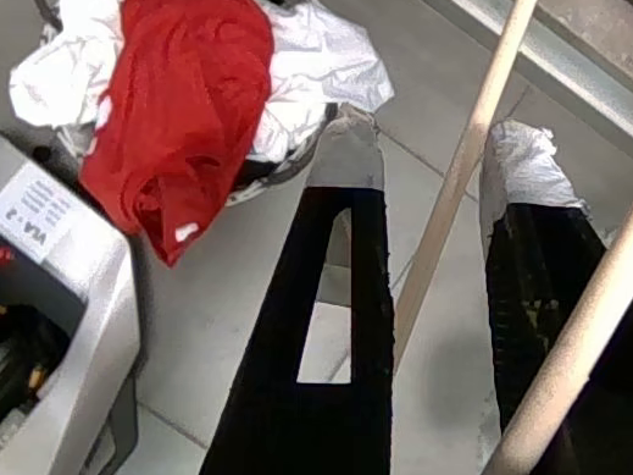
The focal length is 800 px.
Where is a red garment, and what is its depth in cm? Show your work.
Position in the image: (190, 78)
Edges: (109, 89), (257, 126)
Size in pixels = sqrt((257 - 109)^2 + (126 - 89)^2) = 153 px
Real size: about 19.5 cm
Depth = focal length * real size / size in pixels = 800 * 19.5 / 153 = 102.0 cm
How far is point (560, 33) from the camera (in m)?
1.25
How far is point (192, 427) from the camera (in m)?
1.35
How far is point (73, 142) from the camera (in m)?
1.06
